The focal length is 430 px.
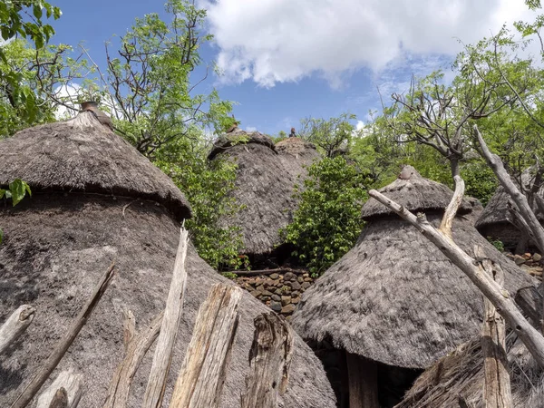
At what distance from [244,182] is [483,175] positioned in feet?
35.1

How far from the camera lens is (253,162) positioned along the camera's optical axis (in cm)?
1245

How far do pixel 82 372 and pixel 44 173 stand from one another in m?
2.21

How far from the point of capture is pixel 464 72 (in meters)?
13.1

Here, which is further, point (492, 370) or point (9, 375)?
point (9, 375)

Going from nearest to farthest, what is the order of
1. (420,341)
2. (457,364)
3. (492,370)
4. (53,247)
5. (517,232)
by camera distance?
(492,370)
(457,364)
(53,247)
(420,341)
(517,232)

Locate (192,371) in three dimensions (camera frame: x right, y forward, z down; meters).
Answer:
(-0.30, 1.63, 0.63)

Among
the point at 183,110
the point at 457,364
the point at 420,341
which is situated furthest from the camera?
the point at 183,110

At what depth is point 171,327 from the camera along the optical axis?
186 centimetres

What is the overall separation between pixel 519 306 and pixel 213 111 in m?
7.98

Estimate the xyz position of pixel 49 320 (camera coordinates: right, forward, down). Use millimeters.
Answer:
(-1905, 3676, 997)

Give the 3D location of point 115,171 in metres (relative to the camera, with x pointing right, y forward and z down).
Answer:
(-1.79, 4.93, -0.37)

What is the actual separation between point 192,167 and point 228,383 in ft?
18.8

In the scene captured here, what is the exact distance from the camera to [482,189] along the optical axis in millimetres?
17203

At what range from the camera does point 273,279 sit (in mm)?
9375

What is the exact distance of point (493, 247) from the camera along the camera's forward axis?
7633 millimetres

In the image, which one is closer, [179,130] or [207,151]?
[179,130]

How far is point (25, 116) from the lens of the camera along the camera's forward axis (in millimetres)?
2820

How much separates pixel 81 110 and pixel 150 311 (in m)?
3.38

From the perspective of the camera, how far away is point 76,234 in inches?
172

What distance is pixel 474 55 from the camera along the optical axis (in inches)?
499

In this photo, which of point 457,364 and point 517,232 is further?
point 517,232

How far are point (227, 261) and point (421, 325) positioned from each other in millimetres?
4005
